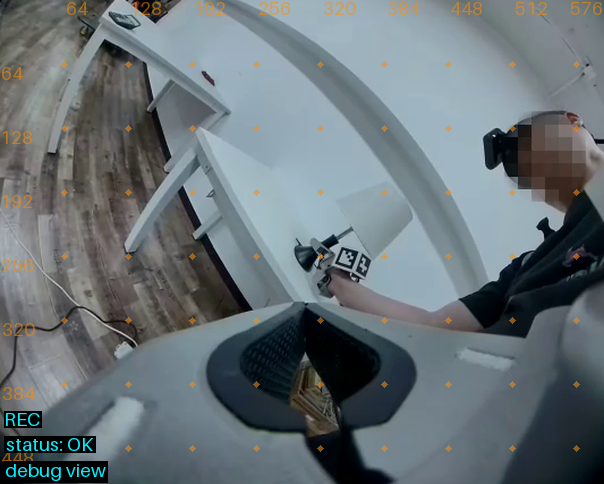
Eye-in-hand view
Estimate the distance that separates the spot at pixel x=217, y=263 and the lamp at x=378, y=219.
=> 1.11 m.
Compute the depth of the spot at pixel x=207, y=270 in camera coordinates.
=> 1.09 m.
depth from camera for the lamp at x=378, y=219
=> 0.45 m.
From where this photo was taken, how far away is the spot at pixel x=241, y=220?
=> 0.43 m.
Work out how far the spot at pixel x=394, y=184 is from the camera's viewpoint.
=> 0.84 m.
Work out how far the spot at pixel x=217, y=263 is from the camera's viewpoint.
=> 1.16 m.
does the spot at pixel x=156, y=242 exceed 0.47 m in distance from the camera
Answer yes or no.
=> Yes.
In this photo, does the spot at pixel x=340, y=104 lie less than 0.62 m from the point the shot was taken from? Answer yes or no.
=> No.
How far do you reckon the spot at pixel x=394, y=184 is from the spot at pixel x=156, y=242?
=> 1.40 m.
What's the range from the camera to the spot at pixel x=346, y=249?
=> 0.46 m.
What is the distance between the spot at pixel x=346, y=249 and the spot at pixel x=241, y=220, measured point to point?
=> 0.29 m.
